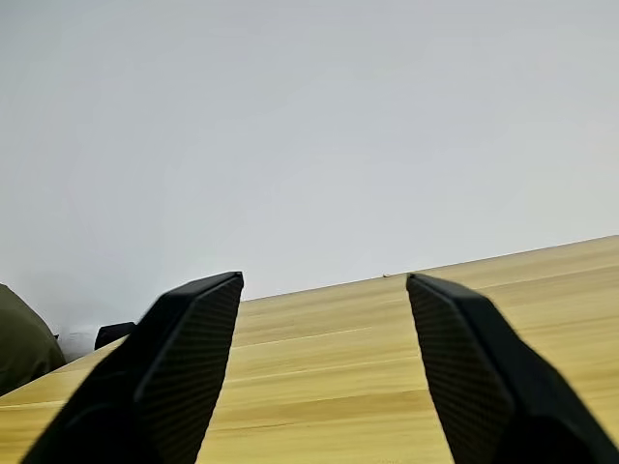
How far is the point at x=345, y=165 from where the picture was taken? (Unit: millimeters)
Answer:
734 mm
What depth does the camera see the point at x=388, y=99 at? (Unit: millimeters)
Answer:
692 mm
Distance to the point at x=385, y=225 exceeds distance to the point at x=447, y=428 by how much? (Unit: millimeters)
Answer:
682 mm
